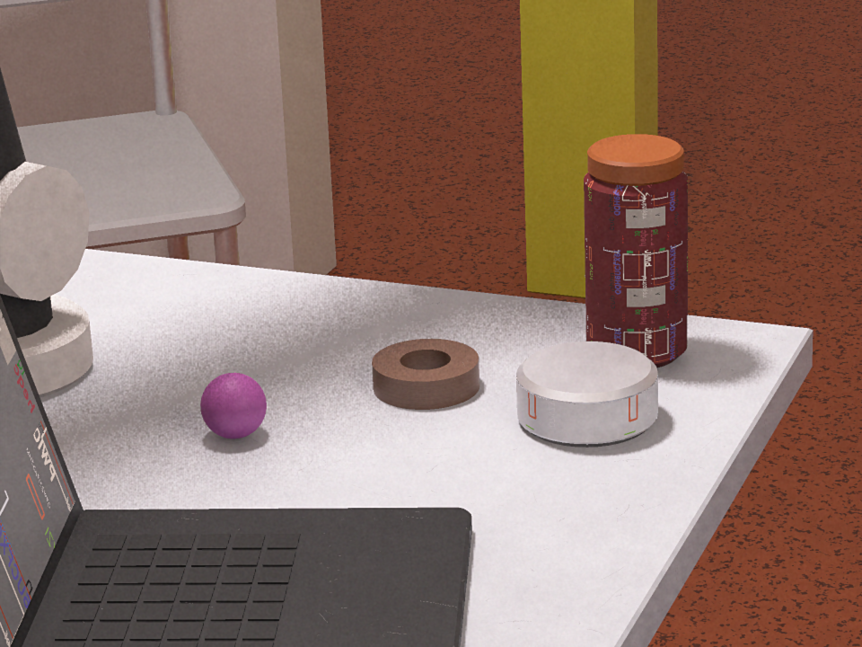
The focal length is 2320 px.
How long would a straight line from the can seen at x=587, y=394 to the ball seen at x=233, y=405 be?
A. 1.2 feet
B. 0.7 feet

B

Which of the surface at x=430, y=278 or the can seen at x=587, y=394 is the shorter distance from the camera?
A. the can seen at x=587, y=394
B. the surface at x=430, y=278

A

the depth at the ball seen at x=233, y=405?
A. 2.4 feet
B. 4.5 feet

B

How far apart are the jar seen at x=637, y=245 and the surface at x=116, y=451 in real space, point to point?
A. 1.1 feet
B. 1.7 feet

A

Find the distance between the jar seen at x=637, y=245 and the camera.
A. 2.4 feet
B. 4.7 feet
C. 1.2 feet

B

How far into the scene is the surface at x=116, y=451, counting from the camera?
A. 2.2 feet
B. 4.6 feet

B

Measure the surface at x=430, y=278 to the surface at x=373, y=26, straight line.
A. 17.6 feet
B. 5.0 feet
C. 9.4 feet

B

